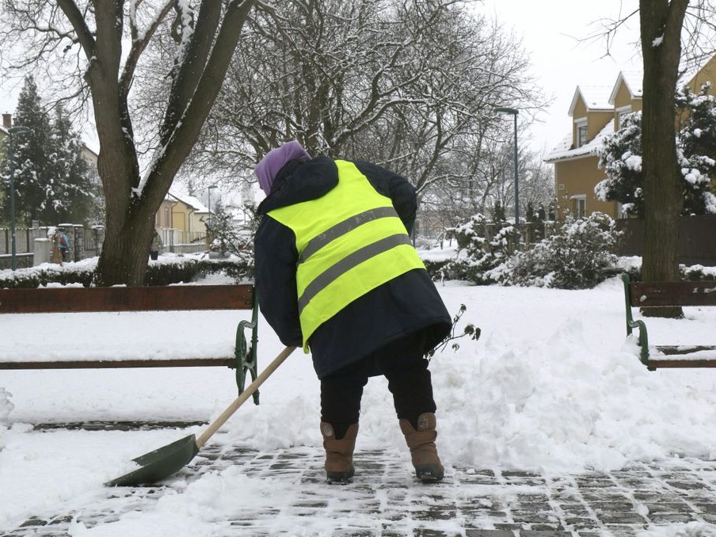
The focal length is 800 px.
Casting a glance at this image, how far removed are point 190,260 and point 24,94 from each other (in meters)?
29.0

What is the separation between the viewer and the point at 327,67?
2048cm

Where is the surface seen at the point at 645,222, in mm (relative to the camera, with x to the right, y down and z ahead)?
(4174, -662, 11717)

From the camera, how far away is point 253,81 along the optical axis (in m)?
21.2

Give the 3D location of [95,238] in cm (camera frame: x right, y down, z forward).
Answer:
(-1216, -141, 3714)

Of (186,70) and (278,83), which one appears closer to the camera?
(186,70)

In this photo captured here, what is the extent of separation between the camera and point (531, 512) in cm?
353

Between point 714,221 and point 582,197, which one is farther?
point 582,197

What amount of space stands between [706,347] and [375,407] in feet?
7.89

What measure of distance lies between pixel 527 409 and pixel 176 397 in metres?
3.10

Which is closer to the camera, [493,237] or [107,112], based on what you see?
[107,112]

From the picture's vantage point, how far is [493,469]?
166 inches

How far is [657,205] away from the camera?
1145 centimetres

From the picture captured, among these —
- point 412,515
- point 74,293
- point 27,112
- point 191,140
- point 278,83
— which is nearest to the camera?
point 412,515

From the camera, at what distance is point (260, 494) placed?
3.87m

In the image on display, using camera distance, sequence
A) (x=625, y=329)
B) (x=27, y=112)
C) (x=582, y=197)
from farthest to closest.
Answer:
(x=27, y=112) > (x=582, y=197) > (x=625, y=329)

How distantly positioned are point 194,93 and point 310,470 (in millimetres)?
9785

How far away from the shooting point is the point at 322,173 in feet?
13.4

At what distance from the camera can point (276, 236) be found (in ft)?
13.1

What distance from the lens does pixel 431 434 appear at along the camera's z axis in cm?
399

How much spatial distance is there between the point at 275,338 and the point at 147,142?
1057cm

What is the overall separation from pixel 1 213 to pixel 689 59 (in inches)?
1793

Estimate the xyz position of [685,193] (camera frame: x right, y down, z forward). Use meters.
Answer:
(9.87, -2.26, 24.30)
